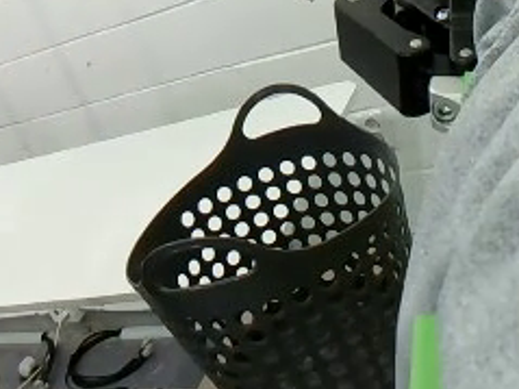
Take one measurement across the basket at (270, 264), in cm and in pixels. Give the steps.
True size ≈ 23.6 cm
Edges: (214, 382), (393, 155)
Apparent size = √((393 - 214)² + (382 - 155)²) = 289 px
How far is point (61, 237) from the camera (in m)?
1.250
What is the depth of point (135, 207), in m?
1.256
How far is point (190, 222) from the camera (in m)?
0.731
